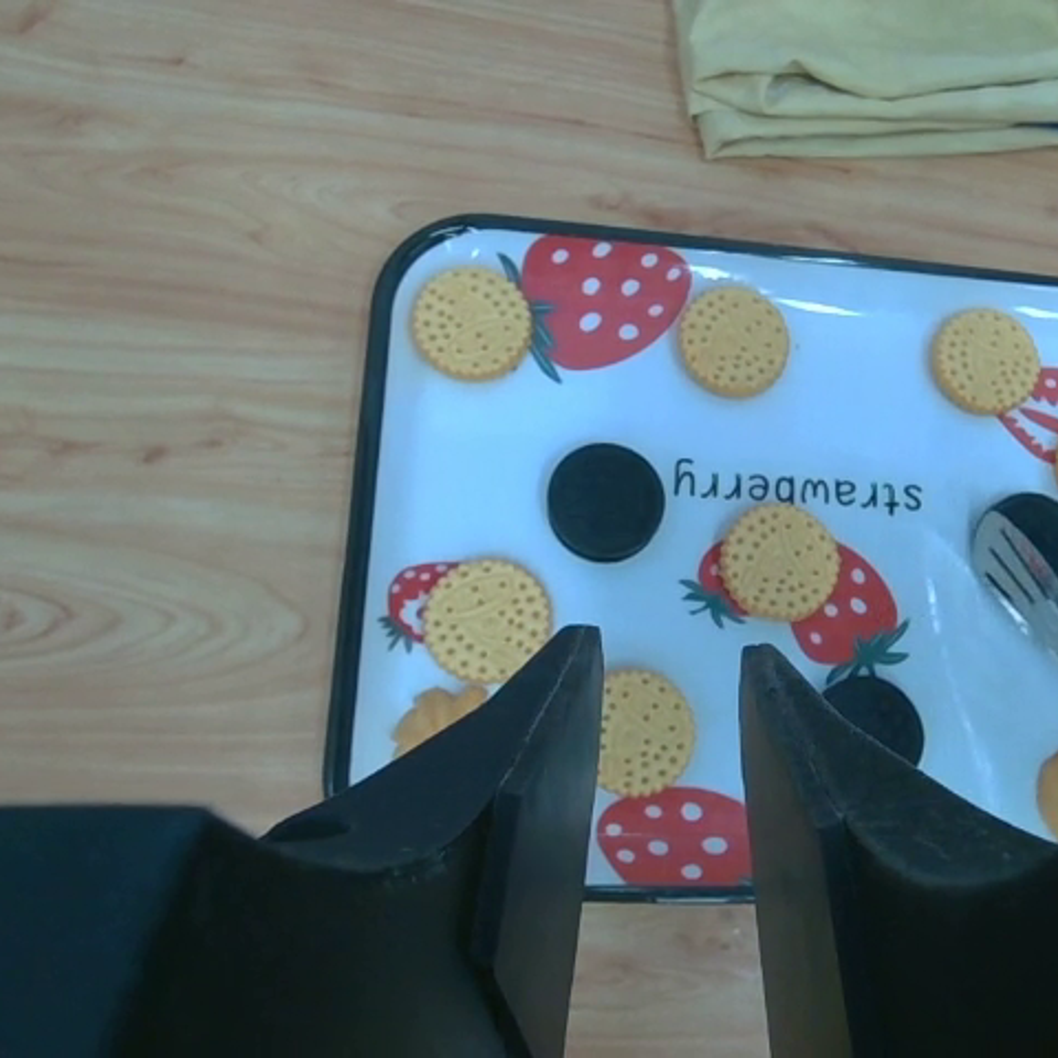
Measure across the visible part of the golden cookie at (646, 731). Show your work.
Actual span: about 4.7 cm
Edge pixels: (646, 671), (646, 796)
Apparent span = 796 - 671 = 125 px
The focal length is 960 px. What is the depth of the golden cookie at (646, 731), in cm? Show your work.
Distance from the camera = focal length * actual span / apparent span = 960 * 4.7 / 125 = 36.1 cm
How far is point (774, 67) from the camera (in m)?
0.408
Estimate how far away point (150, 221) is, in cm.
38.3
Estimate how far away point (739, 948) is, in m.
0.363
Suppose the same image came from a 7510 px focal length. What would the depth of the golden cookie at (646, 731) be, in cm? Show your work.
Distance from the camera = focal length * actual span / apparent span = 7510 * 4.7 / 125 = 282.4 cm
